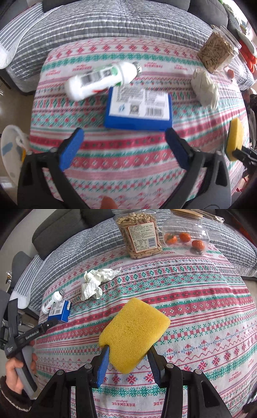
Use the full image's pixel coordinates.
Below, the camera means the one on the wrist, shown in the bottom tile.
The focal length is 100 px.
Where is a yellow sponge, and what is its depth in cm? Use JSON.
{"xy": [133, 336], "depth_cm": 10.7}
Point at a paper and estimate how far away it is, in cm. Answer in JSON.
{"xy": [96, 283], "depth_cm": 17.4}
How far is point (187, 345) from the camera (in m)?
0.131
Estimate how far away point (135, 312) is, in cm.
11.7
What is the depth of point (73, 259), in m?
0.287
